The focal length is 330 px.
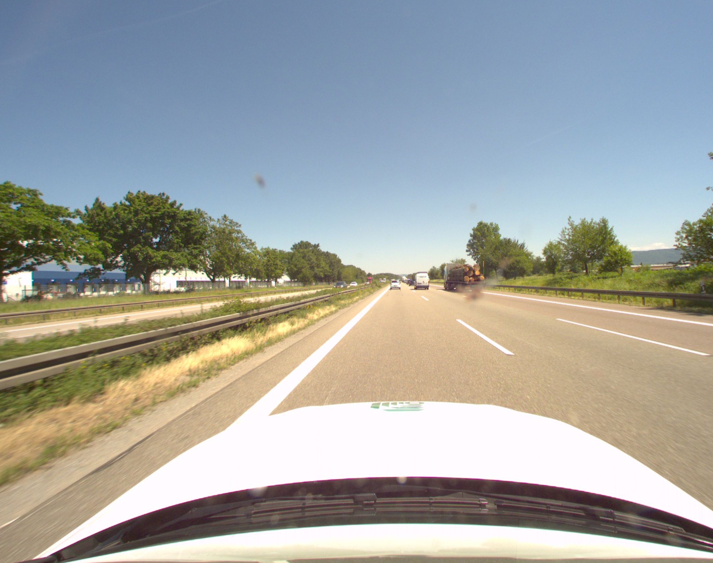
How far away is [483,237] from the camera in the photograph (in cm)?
6645

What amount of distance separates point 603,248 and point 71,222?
5850cm

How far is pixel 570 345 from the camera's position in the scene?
694cm

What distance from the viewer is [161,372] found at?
18.0 feet

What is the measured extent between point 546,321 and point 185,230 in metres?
58.9

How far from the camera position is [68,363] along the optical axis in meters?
4.56

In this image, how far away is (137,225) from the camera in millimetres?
50888

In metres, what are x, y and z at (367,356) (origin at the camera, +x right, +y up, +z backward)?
(0.26, -1.48, -6.61)

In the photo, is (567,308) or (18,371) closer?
(18,371)

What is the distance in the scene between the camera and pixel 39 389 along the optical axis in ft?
13.8

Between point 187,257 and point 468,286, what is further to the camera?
point 187,257

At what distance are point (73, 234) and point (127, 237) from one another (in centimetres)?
1310

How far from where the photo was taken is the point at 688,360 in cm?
541

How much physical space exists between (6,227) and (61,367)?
39147 millimetres

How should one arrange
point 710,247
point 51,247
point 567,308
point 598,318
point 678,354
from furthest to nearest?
1. point 51,247
2. point 710,247
3. point 567,308
4. point 598,318
5. point 678,354

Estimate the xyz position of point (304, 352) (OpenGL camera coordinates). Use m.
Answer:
(-1.07, -1.49, -7.26)

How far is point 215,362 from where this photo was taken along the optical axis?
6188 mm

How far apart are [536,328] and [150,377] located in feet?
30.7

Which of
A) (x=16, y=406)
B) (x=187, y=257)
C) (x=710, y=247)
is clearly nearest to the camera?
(x=16, y=406)

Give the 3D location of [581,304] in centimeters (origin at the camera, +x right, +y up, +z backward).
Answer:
(1278, -129, -1726)

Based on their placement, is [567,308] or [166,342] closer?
[166,342]

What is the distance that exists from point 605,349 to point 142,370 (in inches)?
336

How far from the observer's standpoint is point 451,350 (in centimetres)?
685
